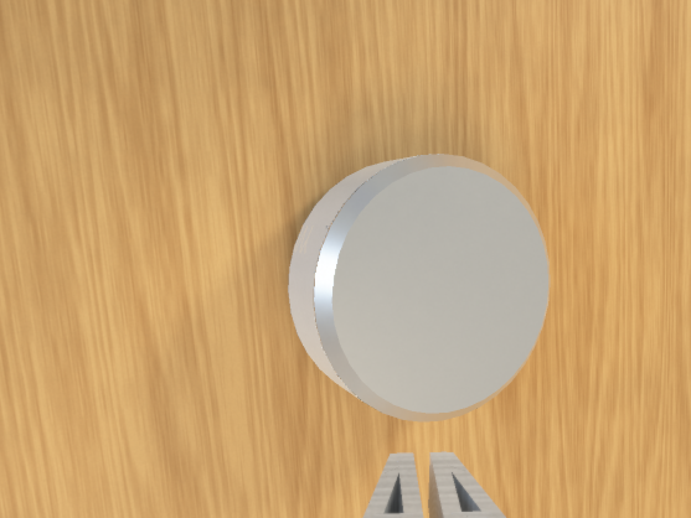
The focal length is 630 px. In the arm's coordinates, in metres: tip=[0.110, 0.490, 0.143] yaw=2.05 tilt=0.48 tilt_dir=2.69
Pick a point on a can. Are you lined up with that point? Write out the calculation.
Can: at (421, 285)
Spot straight below the gripper: (266, 354)
Gap right in the picture ≈ 0.040 m
Gap up in the picture ≈ 0.024 m
Picture right, in the arm's axes = (cos(yaw), sin(yaw)) = (cos(2.05), sin(2.05)) = (-0.461, 0.887)
Picture up, in the arm's axes = (-sin(yaw), cos(yaw)) = (-0.887, -0.461)
Move = gap right × picture right + gap up × picture up = 0.040 × (-0.461, 0.887) + 0.024 × (-0.887, -0.461) = (-0.040, 0.024) m
Target = tip + move = (0.110, 0.490) + (-0.040, 0.024) = (0.070, 0.514) m
Length of the move = √((-0.040)² + 0.024²) = 0.047 m
Lined up (within 0.02 m)? 0.047 ≥ 0.02, so no
